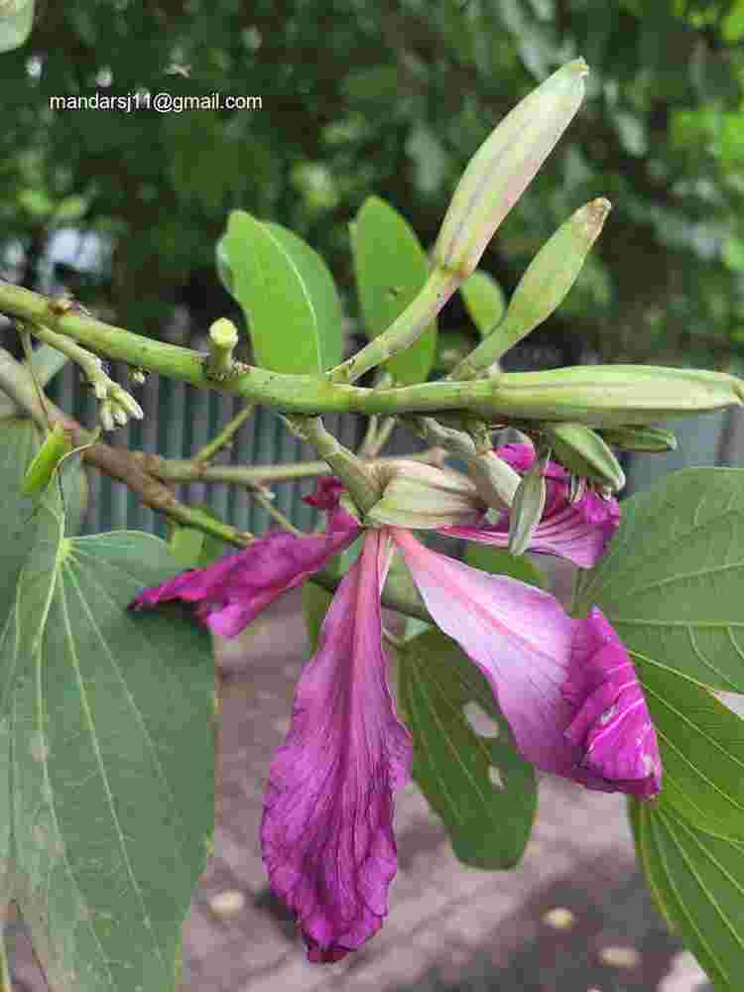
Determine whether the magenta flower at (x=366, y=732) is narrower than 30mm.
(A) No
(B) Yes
(A) No
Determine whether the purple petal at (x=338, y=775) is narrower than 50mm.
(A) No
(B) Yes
(B) Yes
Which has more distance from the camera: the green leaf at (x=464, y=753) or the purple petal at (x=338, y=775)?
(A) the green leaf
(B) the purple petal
(A) the green leaf
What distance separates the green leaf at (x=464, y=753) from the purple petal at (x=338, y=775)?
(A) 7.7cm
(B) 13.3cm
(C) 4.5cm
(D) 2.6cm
(A) 7.7cm
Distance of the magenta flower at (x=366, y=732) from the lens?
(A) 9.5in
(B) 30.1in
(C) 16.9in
(A) 9.5in
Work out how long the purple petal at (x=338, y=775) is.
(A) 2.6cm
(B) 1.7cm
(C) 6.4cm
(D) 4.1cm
(C) 6.4cm
